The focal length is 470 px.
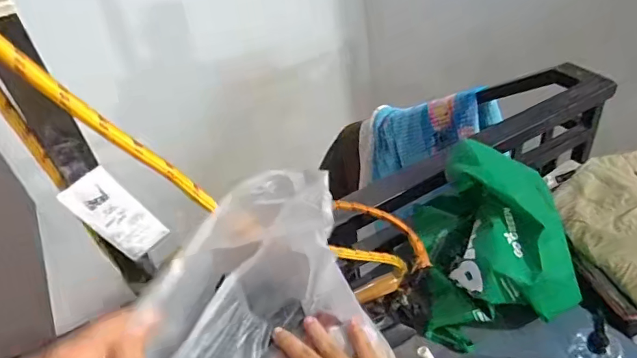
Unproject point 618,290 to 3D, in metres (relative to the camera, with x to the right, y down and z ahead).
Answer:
(0.516, 0.191, 0.750)

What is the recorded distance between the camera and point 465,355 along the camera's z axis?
74.3cm

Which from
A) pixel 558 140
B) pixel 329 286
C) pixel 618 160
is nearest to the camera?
pixel 329 286

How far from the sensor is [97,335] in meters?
0.287

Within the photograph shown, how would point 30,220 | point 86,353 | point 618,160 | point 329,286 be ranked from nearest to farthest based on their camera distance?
point 86,353 → point 329,286 → point 618,160 → point 30,220

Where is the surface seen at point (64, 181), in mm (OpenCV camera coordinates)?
(-280, 3, 552)

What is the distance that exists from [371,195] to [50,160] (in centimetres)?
63.7

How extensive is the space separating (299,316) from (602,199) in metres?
0.698

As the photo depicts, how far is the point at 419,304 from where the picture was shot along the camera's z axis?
83.0 cm

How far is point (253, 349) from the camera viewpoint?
44.3cm

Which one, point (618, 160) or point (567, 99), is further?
point (567, 99)

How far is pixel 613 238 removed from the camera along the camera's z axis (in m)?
0.772

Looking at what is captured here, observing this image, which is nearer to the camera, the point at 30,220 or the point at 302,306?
the point at 302,306

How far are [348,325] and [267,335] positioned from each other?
7.8 cm

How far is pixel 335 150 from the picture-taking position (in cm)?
257.6

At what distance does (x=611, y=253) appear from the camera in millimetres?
756

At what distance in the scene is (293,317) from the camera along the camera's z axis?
464 mm

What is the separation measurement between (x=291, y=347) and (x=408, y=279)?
0.431 m

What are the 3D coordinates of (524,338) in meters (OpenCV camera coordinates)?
(0.339, 0.262, 0.732)

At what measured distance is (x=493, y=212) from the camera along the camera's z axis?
82.2 cm

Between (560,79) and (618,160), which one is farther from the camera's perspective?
(560,79)

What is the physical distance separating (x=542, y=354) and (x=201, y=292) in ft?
1.871

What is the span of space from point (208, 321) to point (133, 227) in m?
0.219
